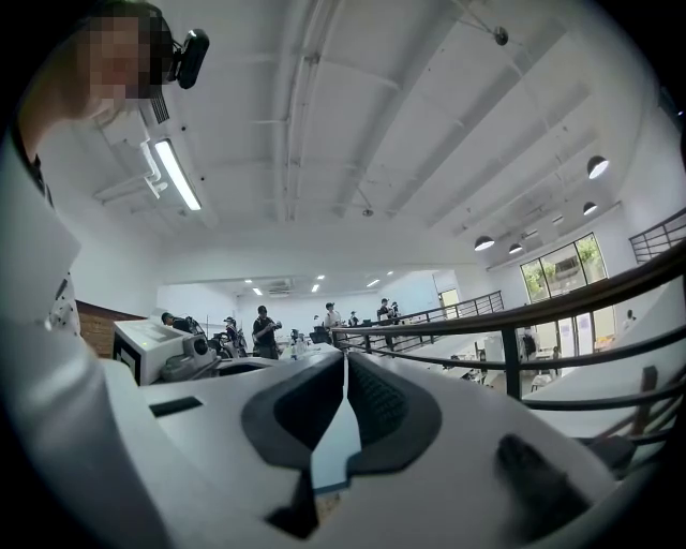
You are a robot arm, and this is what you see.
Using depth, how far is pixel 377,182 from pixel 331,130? Roughly 1338 millimeters.
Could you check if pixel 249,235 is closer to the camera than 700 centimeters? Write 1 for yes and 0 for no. 1
